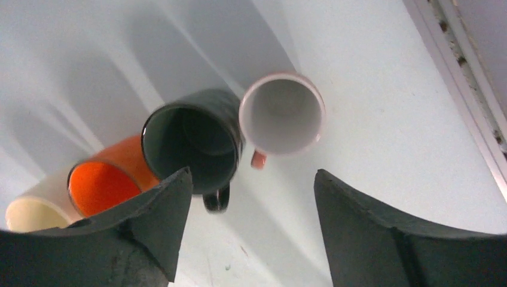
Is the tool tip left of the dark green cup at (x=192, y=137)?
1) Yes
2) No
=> 2)
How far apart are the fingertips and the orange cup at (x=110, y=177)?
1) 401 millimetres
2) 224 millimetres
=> 2)
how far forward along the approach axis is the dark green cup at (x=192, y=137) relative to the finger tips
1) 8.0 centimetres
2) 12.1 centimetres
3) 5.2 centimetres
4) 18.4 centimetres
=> 2)
